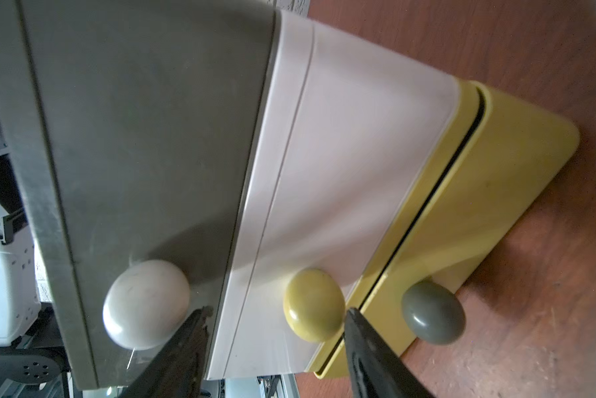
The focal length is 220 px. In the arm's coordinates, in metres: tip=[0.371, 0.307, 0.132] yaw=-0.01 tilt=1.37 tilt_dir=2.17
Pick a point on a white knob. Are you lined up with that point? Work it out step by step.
White knob: at (145, 303)
Where the gripper would land if it went straight down: (409, 322)
Error right in the picture ~ 0.012 m (as if seen from straight overhead; perspective puts the point's pixel left of the landing spot)
Error up in the picture ~ 0.005 m
Picture right, in the arm's axes = (cos(yaw), sin(yaw)) = (cos(-0.01), sin(-0.01)) = (1.000, -0.010)
Picture up, in the arm's axes = (-sin(yaw), cos(yaw)) = (0.010, 1.000)
Move = error right * picture right + error up * picture up = 0.012 * (1.000, -0.010) + 0.005 * (0.010, 1.000) = (0.012, 0.005) m
Target = tip + move = (0.371, 0.307) + (0.012, 0.005) = (0.383, 0.312) m
Length of the move = sqrt(0.012**2 + 0.005**2) = 0.013 m
Lined up (within 0.02 m)? 0.013 < 0.02, so yes
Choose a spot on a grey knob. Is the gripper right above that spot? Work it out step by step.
Grey knob: at (432, 311)
Where the gripper would land if it went straight down: (409, 322)
Error right in the picture ~ 0.012 m
Error up in the picture ~ 0.005 m
Picture right, in the arm's axes = (cos(yaw), sin(yaw)) = (cos(-0.01), sin(-0.01)) = (1.000, -0.010)
Picture up, in the arm's axes = (-sin(yaw), cos(yaw)) = (0.010, 1.000)
Move = error right * picture right + error up * picture up = 0.012 * (1.000, -0.010) + 0.005 * (0.010, 1.000) = (0.012, 0.005) m
Target = tip + move = (0.371, 0.307) + (0.012, 0.005) = (0.383, 0.312) m
Length of the move = sqrt(0.012**2 + 0.005**2) = 0.013 m
Lined up (within 0.02 m)? 0.013 < 0.02, so yes
